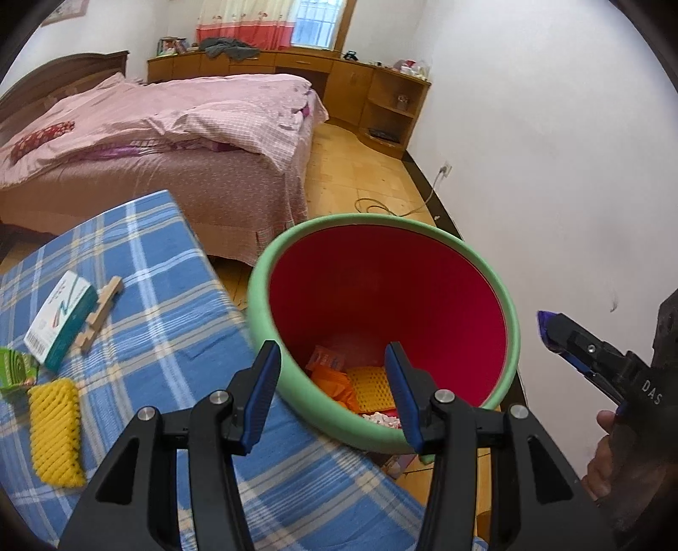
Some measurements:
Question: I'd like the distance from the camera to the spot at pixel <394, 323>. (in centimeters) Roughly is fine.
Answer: 37 centimeters

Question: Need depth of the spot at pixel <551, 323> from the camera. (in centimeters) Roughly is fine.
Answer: 13 centimeters

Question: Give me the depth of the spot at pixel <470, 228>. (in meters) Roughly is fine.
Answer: 1.18 meters

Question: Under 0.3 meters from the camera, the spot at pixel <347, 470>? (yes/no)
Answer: yes

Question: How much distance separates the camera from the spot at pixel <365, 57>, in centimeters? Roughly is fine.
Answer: 222 centimeters

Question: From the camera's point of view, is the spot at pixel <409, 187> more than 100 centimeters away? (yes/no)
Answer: yes

